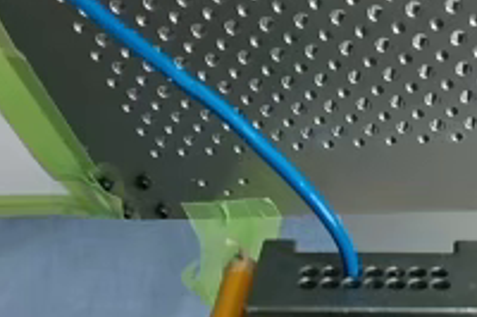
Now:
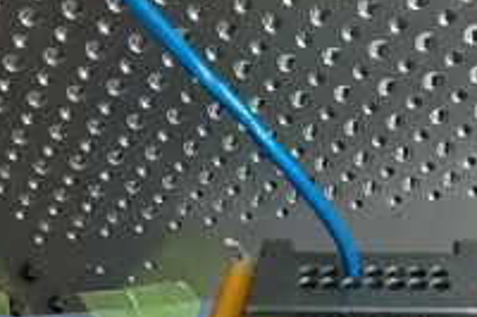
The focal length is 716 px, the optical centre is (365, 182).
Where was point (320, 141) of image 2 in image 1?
[397, 82]
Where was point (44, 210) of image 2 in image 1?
[161, 129]
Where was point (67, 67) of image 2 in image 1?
[194, 9]
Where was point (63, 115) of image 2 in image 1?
[186, 49]
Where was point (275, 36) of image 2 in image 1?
out of view
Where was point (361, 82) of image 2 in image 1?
[436, 32]
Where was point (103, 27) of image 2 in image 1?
out of view
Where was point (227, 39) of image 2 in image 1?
out of view
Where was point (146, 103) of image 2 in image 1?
[254, 42]
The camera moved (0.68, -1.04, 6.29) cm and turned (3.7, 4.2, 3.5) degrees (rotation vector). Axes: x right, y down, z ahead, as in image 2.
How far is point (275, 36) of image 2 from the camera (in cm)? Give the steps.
In image 1: out of view, so can't triangulate
Depth by eye ≈ 30.0 cm
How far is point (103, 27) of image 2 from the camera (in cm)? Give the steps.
In image 1: out of view, so can't triangulate
Depth by eye ≈ 30.4 cm
